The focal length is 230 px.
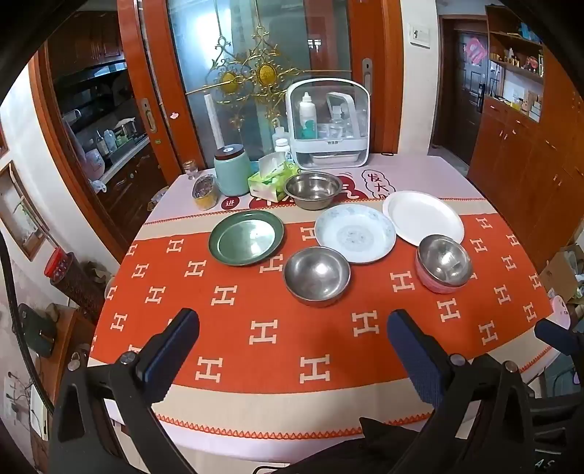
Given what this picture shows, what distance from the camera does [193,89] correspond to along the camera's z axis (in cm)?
61.4

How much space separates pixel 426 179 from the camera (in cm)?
64.3

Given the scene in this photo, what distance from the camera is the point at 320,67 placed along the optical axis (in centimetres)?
59.5

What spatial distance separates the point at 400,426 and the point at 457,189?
2.370ft

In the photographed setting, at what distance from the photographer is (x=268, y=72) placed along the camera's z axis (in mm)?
594

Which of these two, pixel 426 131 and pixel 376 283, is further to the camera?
pixel 426 131

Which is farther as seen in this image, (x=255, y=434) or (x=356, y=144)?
(x=356, y=144)

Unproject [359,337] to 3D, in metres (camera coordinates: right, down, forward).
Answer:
(0.113, 0.149, 0.337)

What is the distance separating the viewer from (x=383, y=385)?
0.901 feet

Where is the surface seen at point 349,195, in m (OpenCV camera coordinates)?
(0.165, -0.145, 0.604)

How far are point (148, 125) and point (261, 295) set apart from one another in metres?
0.849

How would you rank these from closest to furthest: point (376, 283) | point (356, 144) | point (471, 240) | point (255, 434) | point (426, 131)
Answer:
1. point (255, 434)
2. point (376, 283)
3. point (471, 240)
4. point (356, 144)
5. point (426, 131)

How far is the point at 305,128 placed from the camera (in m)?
0.637

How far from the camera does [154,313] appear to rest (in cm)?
40.0

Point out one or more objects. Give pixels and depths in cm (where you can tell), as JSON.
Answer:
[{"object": "white plate", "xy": [423, 216], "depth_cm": 51.7}, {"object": "pink bowl", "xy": [444, 263], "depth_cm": 36.8}, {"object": "green plate", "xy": [246, 238], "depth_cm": 51.8}, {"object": "glass jar", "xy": [205, 191]}, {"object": "larger steel bowl", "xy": [313, 190], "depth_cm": 60.2}, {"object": "pale patterned plate", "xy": [355, 233], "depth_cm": 49.0}]

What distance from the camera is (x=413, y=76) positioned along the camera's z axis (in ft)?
1.800

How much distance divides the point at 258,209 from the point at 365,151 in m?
0.409

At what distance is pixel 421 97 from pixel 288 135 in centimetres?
55.5
